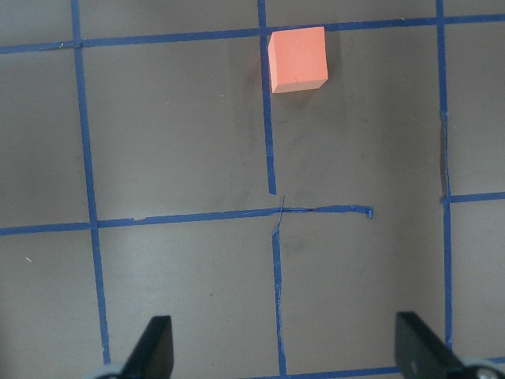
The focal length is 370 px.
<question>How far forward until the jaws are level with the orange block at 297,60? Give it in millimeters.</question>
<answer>289 millimeters</answer>
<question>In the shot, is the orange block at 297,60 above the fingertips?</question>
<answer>Yes</answer>
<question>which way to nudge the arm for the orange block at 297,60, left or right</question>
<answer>Right</answer>
